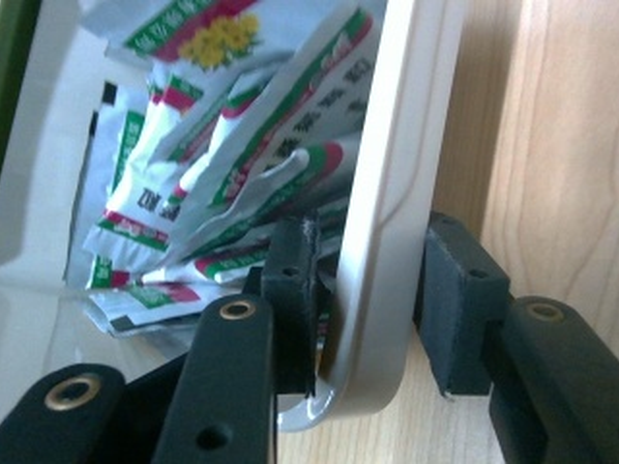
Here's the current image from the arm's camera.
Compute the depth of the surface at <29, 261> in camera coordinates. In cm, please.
17cm from the camera.

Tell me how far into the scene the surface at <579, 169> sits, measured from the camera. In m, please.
Approximately 0.10m.

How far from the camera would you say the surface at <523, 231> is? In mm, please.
The camera is 111mm from the surface at <523, 231>.

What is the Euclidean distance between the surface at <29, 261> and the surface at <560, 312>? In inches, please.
~7in

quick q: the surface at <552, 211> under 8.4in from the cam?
yes

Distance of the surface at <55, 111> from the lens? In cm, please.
The depth is 18cm.

